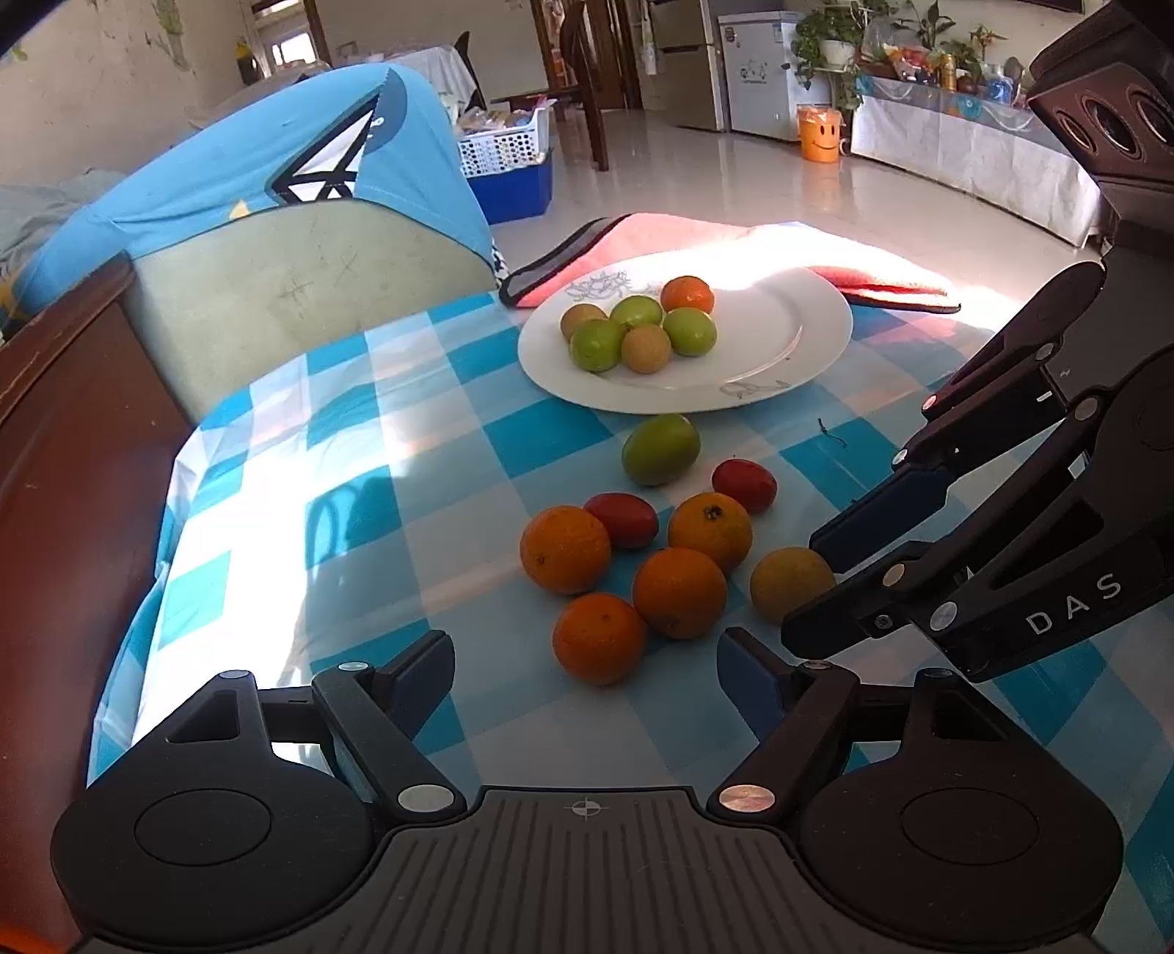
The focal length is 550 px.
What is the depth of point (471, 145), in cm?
146.7
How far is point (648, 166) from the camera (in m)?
2.049
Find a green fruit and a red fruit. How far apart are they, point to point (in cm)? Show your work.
Green fruit: at (662, 448), depth ≈ 22.9 cm
Red fruit: at (748, 481), depth ≈ 21.2 cm
Difference in the image plane ≈ 3.6 cm
Depth difference = 22.9 − 21.2 = 1.7 cm
Distance = √(difference in the image plane² + depth difference²) = √(3.6² + 1.7²) = 4.0 cm
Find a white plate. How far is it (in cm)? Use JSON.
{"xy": [784, 323], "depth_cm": 30.6}
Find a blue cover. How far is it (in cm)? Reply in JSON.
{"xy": [315, 140], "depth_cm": 31.4}
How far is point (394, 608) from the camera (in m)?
0.218
